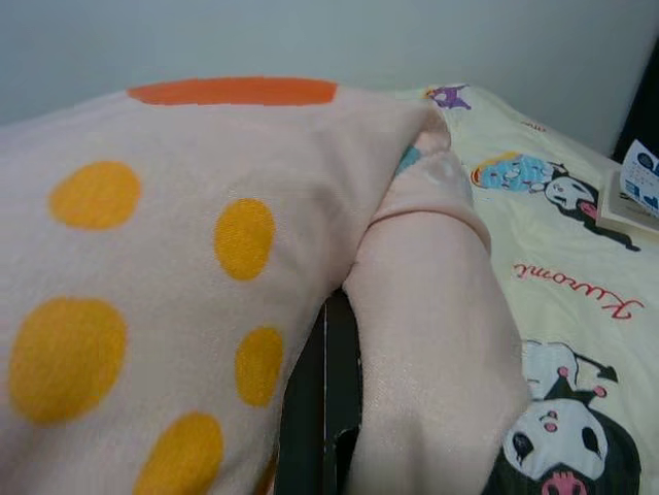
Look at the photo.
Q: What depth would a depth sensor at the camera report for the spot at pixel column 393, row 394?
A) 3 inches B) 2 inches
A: A)
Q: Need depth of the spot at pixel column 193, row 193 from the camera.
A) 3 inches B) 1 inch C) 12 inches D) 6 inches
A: A)
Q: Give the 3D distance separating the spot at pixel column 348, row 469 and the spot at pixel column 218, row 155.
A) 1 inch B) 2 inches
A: B)
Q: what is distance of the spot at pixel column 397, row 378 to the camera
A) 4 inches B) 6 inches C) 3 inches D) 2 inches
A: C)
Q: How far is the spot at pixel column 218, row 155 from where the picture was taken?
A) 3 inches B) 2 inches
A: A)
